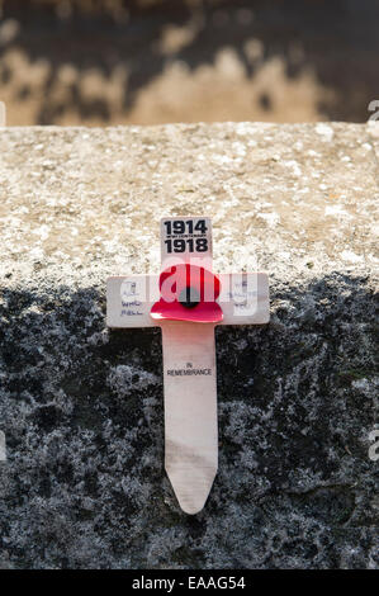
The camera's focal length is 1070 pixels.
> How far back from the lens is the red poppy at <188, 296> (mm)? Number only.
571
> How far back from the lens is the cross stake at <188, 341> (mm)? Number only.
571
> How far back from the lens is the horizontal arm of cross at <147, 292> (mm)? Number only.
577
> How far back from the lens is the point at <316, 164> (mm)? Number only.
639
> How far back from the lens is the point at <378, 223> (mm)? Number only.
603
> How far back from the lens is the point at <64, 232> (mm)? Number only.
601
